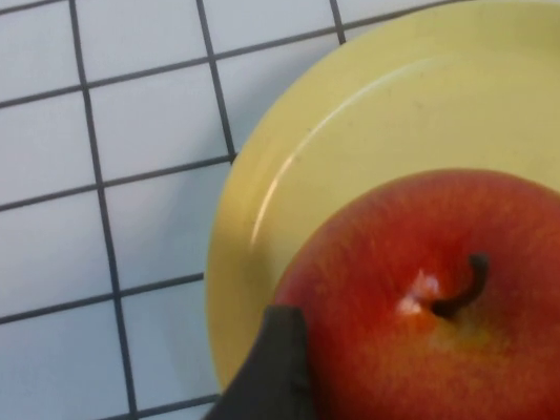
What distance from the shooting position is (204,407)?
0.203m

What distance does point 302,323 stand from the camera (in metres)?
0.106

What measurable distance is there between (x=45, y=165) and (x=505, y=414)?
0.190 meters

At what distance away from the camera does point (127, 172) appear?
9.01 inches

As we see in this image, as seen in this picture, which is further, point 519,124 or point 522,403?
point 519,124

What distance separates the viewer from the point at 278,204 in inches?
8.56

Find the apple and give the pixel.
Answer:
[448,328]

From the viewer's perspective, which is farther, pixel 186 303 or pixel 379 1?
pixel 379 1

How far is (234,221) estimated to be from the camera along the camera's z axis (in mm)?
207

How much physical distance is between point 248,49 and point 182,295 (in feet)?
0.315

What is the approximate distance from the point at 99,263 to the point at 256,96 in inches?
3.26

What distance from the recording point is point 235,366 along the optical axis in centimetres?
19.2

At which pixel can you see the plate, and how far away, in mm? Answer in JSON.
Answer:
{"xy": [395, 98], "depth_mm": 227}

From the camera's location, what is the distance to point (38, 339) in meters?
0.212

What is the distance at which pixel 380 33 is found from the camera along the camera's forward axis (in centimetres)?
21.9

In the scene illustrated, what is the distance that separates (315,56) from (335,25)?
0.015 metres

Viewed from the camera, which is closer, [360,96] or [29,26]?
[360,96]

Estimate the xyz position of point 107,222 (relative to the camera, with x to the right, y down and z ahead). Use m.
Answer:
(-0.061, 0.004, 0.224)

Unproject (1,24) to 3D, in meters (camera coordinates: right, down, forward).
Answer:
(-0.109, -0.073, 0.250)
